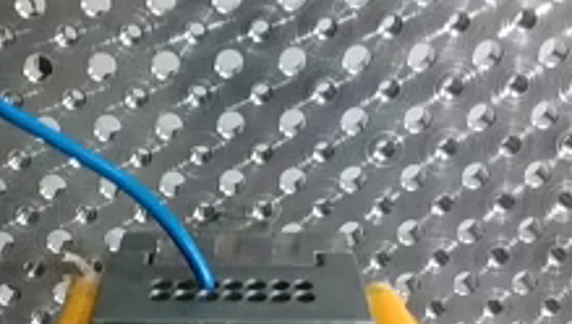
What's the spatial distance between pixel (32, 50) and pixel (494, 74)? (Unit: centimeters) Just the number.
14
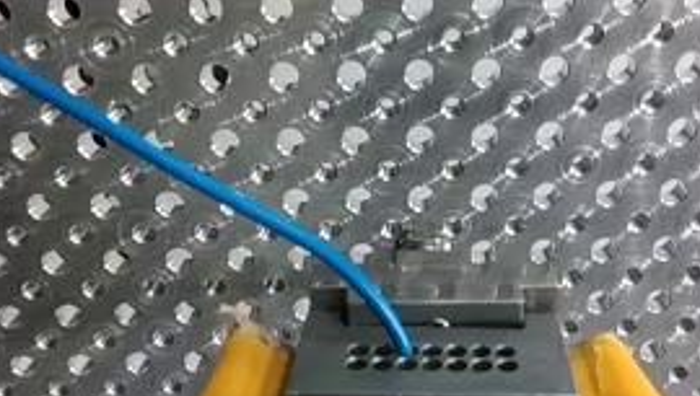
What's the spatial distance between the desk @ (665, 107) and the grey connector @ (434, 366)? (Unit: centimeters) Just the number.
15
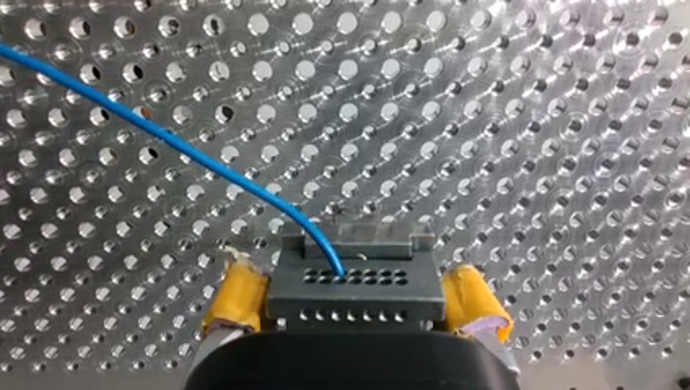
What's the spatial distance between the grey connector @ (358, 288) and pixel (173, 371)? (Unit: centimeters) Just the number.
23
